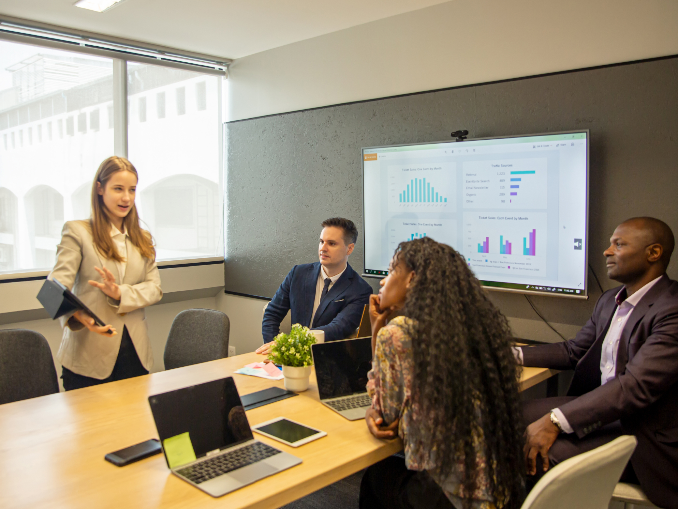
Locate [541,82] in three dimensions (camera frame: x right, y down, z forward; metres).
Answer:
(1.11, -0.94, 3.05)

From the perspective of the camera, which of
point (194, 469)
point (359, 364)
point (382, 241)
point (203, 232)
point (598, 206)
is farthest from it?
point (203, 232)

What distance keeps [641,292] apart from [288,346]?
4.73 feet

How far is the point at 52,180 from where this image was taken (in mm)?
4073

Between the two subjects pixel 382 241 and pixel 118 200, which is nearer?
pixel 118 200

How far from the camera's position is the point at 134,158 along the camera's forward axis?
4506 mm

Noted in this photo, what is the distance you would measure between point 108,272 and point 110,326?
272mm

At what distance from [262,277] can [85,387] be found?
2.40m

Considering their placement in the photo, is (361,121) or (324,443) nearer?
(324,443)

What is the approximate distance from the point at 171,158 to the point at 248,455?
3.60 metres

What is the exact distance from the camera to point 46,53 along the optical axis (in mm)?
3958

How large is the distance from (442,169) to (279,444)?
2.11 meters

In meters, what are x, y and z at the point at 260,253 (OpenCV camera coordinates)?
(-0.66, -0.01, 4.68)

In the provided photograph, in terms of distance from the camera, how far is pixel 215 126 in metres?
4.98

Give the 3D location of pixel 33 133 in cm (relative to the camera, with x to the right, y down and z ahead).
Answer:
(-216, -85, 393)

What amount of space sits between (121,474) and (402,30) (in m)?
3.11

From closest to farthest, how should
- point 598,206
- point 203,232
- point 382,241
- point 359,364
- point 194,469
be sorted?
1. point 194,469
2. point 359,364
3. point 598,206
4. point 382,241
5. point 203,232

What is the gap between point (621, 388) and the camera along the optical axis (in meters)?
2.03

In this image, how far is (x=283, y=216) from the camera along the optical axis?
14.7 feet

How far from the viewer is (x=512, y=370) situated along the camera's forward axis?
1.62 meters

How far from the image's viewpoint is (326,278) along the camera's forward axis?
11.0ft

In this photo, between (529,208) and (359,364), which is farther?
(529,208)

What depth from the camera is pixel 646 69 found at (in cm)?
273
